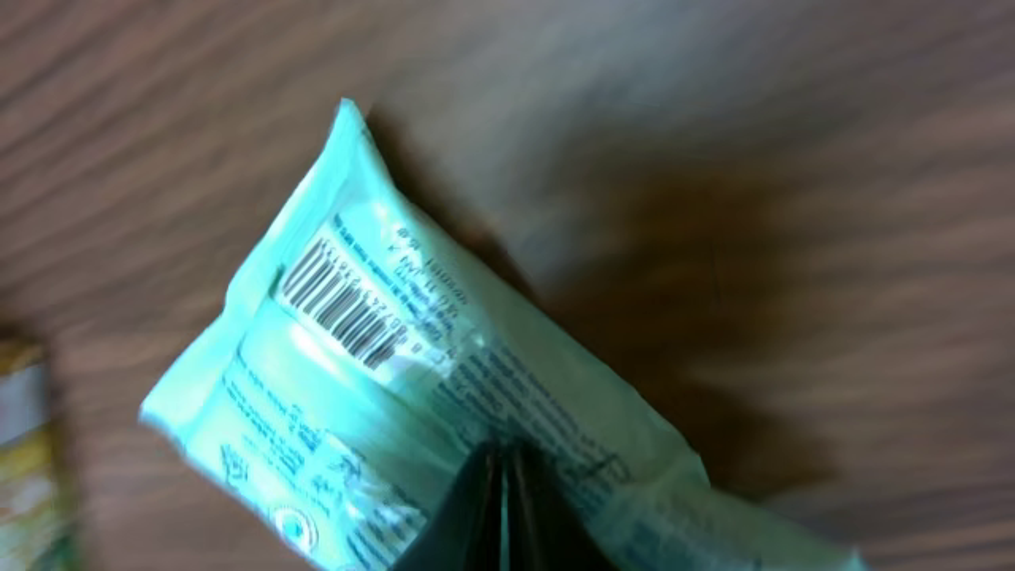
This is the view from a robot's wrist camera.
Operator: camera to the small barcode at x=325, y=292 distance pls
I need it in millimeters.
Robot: 94 millimeters or so.
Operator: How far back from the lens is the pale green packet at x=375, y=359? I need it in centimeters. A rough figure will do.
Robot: Depth: 9 centimeters.
